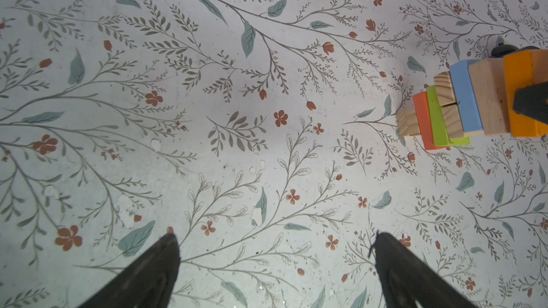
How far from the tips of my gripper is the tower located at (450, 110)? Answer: 0.208 m
